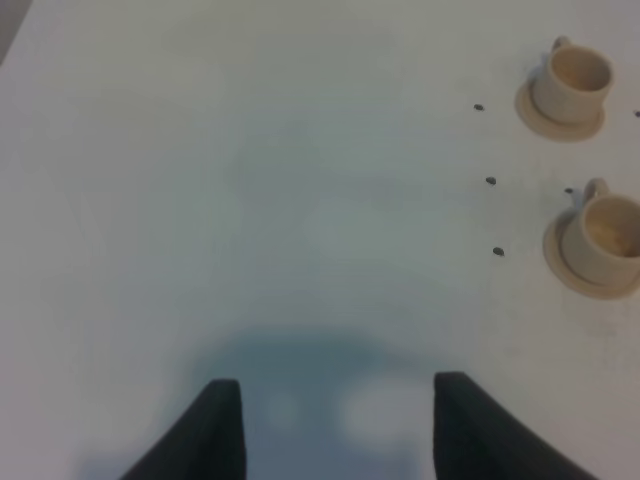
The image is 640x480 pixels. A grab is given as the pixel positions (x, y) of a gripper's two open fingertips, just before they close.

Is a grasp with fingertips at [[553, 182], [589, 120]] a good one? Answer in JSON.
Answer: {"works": false, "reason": "finger_hits_object"}

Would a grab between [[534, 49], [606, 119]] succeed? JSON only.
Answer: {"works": true}

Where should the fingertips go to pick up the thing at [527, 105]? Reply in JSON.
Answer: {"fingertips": [[520, 76], [610, 119]]}

